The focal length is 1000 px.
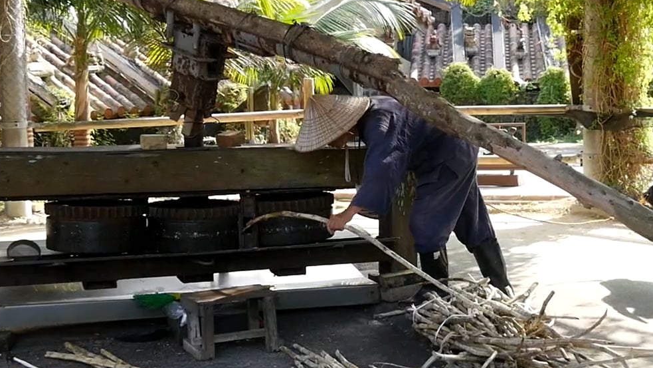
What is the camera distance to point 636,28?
9.52m

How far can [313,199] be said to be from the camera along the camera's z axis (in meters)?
5.53

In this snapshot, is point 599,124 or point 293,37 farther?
point 599,124

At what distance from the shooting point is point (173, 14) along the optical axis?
544 cm

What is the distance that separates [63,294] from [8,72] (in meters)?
4.84

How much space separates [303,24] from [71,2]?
7.28 metres

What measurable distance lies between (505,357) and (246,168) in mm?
1732

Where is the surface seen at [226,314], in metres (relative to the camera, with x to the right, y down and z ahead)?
(-0.51, 0.67, 5.15)

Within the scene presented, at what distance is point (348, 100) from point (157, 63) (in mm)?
10168

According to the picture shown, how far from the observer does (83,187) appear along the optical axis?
5.12 meters

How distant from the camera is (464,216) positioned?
5.59 m

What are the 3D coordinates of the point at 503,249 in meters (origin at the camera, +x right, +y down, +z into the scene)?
(1.43, 0.53, 7.96)

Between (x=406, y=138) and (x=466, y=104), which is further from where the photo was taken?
(x=466, y=104)

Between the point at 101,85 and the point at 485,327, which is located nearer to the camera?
the point at 485,327

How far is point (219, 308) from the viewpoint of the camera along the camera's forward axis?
5.11 meters

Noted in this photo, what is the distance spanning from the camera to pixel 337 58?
4961 mm

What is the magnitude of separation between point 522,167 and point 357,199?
102cm

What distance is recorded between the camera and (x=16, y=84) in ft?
34.5

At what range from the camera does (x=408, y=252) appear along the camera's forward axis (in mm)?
5787

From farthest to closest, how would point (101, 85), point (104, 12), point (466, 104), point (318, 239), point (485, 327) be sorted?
point (466, 104) > point (101, 85) > point (104, 12) > point (318, 239) > point (485, 327)

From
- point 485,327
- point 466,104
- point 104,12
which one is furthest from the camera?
point 466,104

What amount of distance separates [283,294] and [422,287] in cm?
83

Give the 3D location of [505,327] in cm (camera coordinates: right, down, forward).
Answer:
(84, 67, 464)
